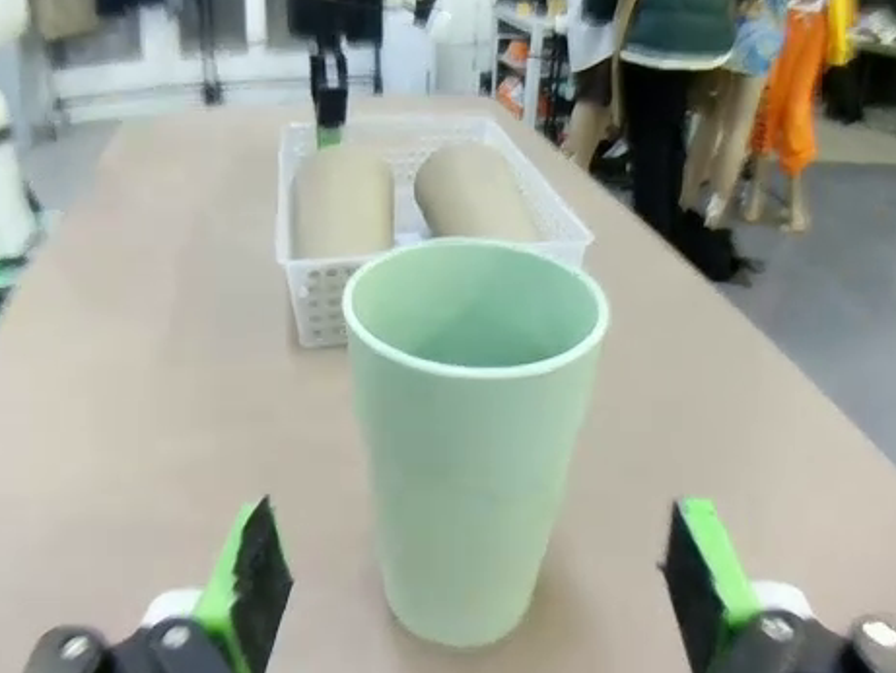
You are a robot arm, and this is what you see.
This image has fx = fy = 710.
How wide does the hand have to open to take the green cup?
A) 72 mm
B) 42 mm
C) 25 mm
A
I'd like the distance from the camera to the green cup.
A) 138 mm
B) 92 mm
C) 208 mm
C
